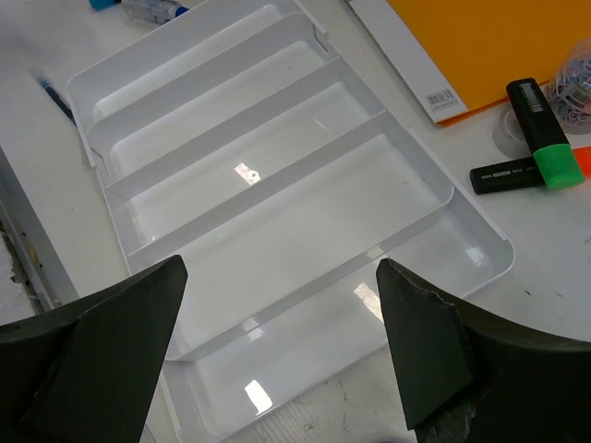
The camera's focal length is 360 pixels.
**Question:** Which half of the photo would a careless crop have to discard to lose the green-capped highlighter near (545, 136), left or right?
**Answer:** Right

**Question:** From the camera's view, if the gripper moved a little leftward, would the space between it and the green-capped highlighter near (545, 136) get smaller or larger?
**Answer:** Larger

